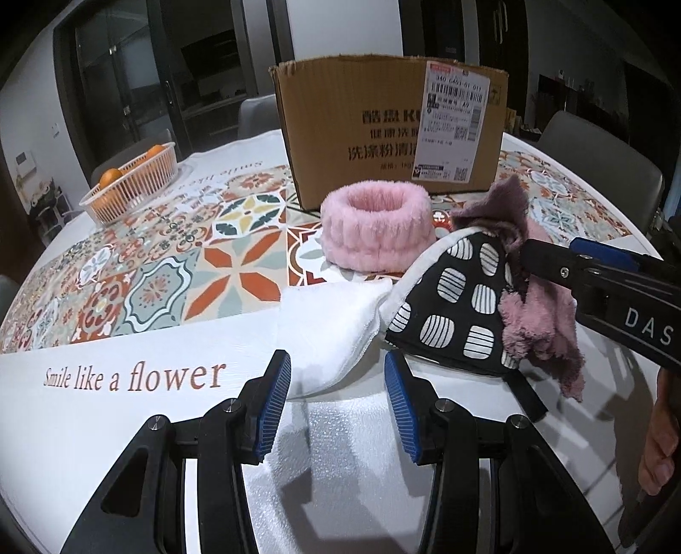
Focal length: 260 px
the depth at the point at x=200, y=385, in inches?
5.5

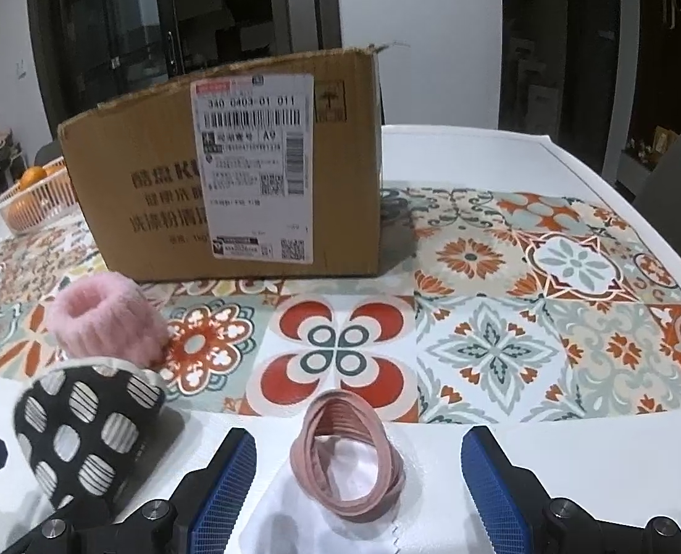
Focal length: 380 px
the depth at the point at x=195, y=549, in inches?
2.4

